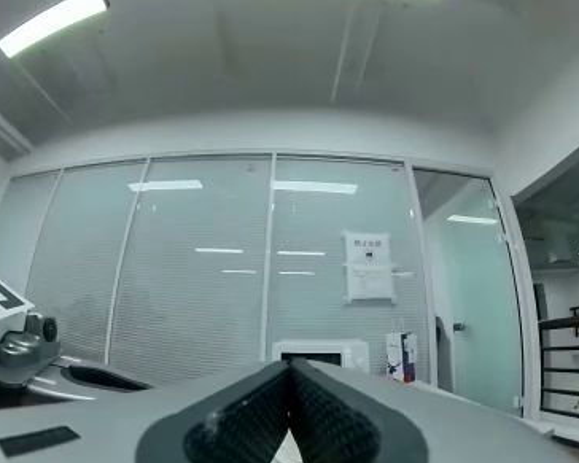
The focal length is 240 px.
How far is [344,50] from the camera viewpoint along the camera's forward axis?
5.305 feet

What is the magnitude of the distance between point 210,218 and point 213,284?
0.47 metres

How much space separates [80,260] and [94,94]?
84.94 inches

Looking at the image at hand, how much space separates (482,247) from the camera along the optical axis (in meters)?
1.85

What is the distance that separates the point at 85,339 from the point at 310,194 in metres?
1.99

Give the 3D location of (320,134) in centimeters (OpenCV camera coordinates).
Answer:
(26.4, -83.1, 197.8)

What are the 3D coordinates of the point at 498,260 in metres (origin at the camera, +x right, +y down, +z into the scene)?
(1.801, 0.228, 1.681)

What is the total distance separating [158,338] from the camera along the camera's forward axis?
4.491ft

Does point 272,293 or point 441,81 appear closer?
point 272,293

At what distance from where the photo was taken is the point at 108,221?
168.1 centimetres

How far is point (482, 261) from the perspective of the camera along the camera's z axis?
1831 millimetres

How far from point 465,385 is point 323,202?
2.21 meters

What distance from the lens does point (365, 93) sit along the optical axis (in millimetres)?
2183

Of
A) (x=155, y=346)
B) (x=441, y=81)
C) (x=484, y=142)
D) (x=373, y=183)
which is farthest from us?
(x=441, y=81)

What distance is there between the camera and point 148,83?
226.0cm

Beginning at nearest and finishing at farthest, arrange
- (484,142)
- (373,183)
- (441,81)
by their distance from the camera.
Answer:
(373,183), (484,142), (441,81)

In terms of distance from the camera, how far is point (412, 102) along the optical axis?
2.16 metres

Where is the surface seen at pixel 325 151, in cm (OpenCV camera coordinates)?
(28.4, -63.6, 186.5)

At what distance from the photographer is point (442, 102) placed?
7.169ft

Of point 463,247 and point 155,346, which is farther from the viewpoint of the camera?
point 463,247

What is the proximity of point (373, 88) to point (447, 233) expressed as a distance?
163.4 centimetres

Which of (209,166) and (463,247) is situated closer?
(209,166)

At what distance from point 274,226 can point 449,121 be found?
208.6 centimetres
